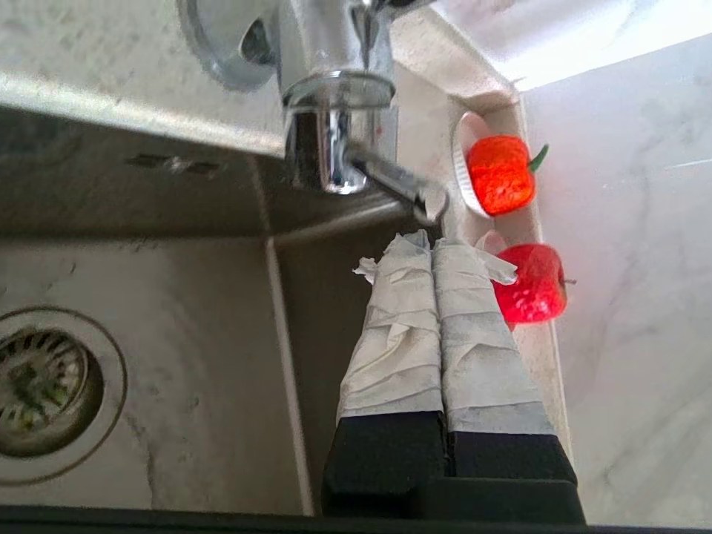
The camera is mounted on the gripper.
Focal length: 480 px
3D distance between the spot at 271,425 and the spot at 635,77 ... 51.2 centimetres
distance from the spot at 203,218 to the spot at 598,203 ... 38.7 centimetres
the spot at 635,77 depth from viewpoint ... 47.1 centimetres
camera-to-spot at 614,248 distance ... 48.1 centimetres
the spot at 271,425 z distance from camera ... 50.0 centimetres
